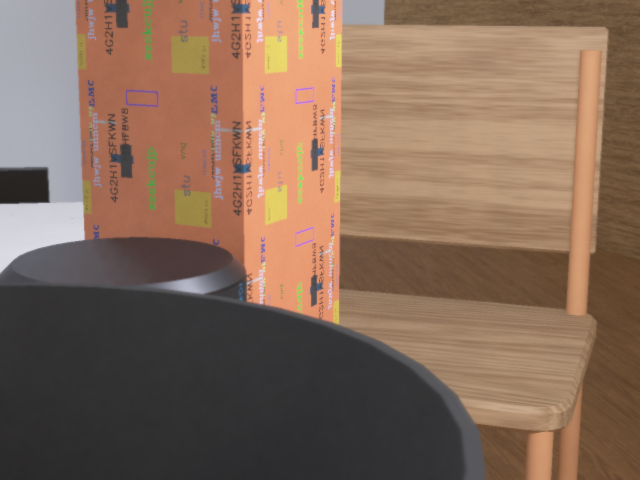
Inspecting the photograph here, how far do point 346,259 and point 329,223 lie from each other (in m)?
3.489

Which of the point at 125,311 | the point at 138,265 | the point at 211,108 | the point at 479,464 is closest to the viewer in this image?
the point at 479,464

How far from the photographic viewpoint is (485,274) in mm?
3687

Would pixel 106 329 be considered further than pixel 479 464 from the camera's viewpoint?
Yes

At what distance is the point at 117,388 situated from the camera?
0.914 ft

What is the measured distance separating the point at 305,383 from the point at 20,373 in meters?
0.080

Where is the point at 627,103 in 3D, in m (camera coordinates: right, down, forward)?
(1.106, -0.491, 3.908)

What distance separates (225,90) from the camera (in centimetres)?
35.1

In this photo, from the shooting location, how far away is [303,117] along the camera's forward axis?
1.261 feet

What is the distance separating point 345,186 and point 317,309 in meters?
1.178

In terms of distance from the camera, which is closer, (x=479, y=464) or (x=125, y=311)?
(x=479, y=464)

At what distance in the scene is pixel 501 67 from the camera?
1.478 meters

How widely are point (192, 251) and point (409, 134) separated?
1217mm

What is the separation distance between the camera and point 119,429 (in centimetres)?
28.1

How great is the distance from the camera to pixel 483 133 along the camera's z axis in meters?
1.503

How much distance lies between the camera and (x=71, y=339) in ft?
0.913

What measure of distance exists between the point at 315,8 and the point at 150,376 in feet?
0.539

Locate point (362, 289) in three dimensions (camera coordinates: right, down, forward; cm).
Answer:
(13.6, 15.8, 347.7)

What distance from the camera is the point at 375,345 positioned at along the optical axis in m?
0.228

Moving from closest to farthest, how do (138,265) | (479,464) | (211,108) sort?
(479,464)
(138,265)
(211,108)

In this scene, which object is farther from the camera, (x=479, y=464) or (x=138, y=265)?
(x=138, y=265)

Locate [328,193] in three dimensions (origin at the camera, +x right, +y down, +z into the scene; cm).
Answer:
(0.3, -1.7, 40.7)

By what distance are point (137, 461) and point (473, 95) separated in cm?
127.0
